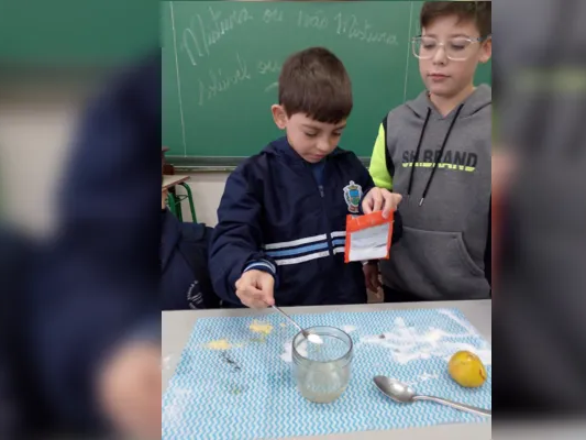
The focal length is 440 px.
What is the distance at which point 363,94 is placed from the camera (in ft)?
6.45

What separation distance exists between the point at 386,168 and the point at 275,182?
0.38 metres

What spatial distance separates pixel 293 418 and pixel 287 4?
1.68 meters

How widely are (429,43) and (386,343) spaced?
2.65 ft

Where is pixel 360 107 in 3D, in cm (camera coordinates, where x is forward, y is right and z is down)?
(198, 30, -51)

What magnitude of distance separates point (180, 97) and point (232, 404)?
5.02ft

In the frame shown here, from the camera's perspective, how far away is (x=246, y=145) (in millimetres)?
1980

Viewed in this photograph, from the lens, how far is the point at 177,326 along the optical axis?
887 mm

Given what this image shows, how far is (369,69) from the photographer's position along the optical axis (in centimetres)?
194

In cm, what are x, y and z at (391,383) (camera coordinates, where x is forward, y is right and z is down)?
(67, 15, 25)

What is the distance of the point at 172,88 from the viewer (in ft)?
6.14

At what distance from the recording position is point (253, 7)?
5.99 ft

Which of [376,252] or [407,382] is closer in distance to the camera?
[407,382]

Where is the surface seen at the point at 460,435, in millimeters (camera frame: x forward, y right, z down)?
(579, 223, 288)

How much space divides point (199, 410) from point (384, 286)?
2.77 feet

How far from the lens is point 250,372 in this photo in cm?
74

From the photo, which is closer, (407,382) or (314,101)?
(407,382)

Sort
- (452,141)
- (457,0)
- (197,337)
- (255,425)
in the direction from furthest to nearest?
(452,141), (457,0), (197,337), (255,425)

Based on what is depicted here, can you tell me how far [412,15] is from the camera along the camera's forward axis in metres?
1.86

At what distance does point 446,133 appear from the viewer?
1.25 metres

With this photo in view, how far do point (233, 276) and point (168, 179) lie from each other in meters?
0.91

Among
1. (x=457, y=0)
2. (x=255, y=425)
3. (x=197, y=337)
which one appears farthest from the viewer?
(x=457, y=0)
